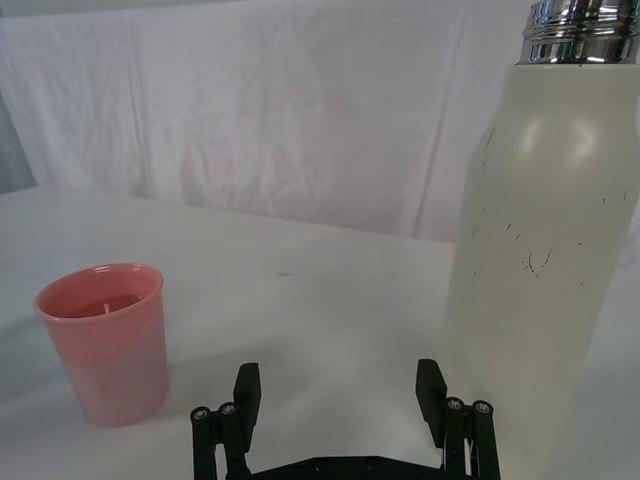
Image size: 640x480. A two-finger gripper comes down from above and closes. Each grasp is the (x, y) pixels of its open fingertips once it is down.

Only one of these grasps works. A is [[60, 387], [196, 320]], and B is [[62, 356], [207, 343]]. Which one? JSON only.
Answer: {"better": "A", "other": "finger_hits_object"}

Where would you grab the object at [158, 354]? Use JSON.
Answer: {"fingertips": [[24, 354], [184, 308]]}

